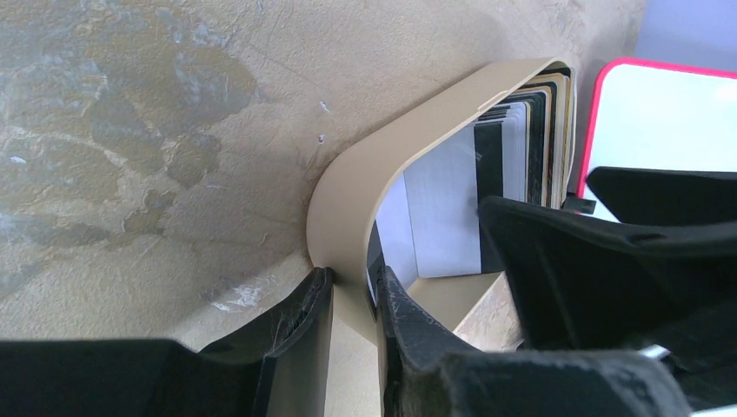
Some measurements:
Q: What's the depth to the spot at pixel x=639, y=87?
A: 33.4 centimetres, roughly.
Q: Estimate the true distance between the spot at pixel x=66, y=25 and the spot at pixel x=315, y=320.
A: Just about 9.9 centimetres.
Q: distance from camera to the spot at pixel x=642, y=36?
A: Estimated at 45.0 centimetres.
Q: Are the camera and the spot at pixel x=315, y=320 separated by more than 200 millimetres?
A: no
